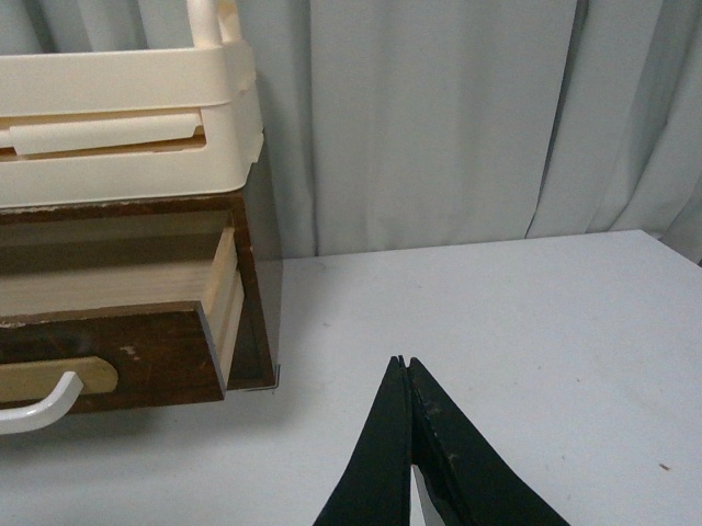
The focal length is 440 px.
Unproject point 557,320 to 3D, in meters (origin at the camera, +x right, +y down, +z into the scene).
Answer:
(0.262, 0.066, 0.552)

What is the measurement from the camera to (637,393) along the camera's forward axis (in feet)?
1.473

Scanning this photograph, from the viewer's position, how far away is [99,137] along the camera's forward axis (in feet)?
1.023

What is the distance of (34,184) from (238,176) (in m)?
0.149

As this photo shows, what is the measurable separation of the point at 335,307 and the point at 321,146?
215mm

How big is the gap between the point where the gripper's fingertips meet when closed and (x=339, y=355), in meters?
0.412

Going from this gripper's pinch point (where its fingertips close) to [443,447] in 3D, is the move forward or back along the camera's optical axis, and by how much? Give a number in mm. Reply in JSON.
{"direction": "back", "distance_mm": 30}

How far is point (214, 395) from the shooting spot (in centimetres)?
28.6

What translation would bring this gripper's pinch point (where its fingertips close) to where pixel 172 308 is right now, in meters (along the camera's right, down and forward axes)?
(-0.111, 0.001, 0.150)

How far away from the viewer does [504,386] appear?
46.2 cm

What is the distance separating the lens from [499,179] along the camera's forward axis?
64.4cm

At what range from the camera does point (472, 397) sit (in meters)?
0.449

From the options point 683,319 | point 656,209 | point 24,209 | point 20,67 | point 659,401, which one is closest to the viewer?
point 20,67

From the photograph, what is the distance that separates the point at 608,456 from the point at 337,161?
453 mm

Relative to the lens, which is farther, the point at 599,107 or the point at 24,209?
the point at 599,107

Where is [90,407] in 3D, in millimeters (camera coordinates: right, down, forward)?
(-167, 89, 276)

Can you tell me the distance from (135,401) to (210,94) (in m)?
0.218

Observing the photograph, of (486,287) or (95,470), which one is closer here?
(95,470)

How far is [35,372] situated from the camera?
0.825 ft

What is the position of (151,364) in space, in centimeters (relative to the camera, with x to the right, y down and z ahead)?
(-12.2, 5.9, 26.5)

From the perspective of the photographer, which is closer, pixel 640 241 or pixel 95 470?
pixel 95 470

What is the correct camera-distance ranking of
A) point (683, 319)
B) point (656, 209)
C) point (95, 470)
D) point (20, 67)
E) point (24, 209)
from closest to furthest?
point (20, 67) → point (24, 209) → point (95, 470) → point (683, 319) → point (656, 209)

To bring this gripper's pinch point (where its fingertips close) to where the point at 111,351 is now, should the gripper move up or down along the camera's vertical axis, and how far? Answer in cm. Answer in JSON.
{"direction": "down", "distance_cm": 2.7}

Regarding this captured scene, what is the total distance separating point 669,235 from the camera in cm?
75.1

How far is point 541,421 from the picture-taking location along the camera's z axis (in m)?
0.423

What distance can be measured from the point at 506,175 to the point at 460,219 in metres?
0.093

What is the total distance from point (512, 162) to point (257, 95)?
1.210 ft
